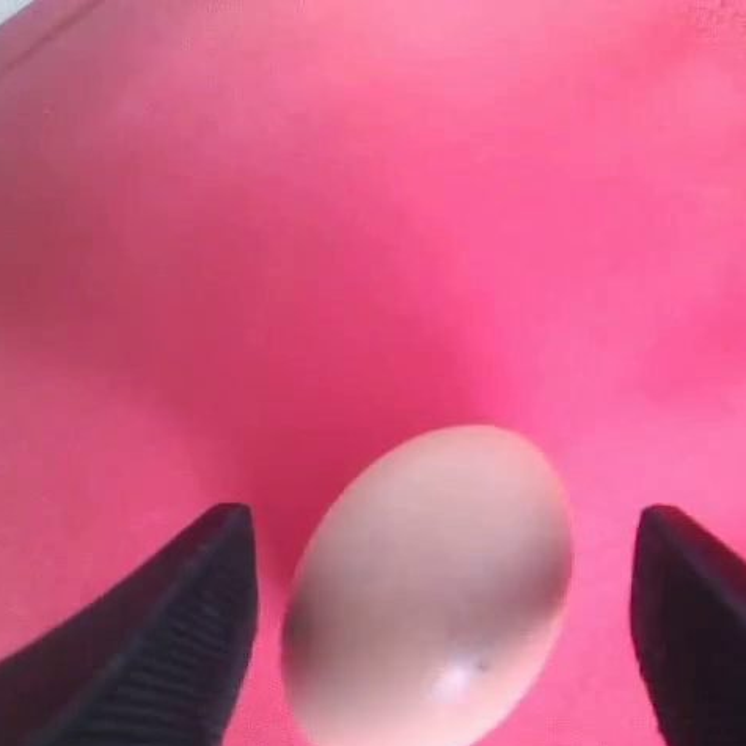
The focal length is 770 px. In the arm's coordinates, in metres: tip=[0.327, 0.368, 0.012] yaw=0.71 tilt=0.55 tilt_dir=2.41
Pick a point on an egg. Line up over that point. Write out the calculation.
Egg: at (429, 591)
Spot straight below the gripper: (451, 562)
Offset right in the image ≈ -0.003 m
Offset up in the image ≈ -0.003 m
Image right, in the arm's axes = (cos(yaw), sin(yaw)) = (cos(0.71), sin(0.71)) = (0.758, 0.652)
Image up, in the arm's axes = (-sin(yaw), cos(yaw)) = (-0.652, 0.758)
Move = offset right × image right + offset up × image up = -0.003 × (0.758, 0.652) + (-0.003) × (-0.652, 0.758) = (0.000, -0.004) m
Goal = tip + move = (0.327, 0.368) + (0.000, -0.004) = (0.327, 0.364) m
Length of the move = √(0.000² + (-0.004)²) = 0.004 m
Lined up before moving (within 0.02 m)? 0.004 < 0.02, so yes
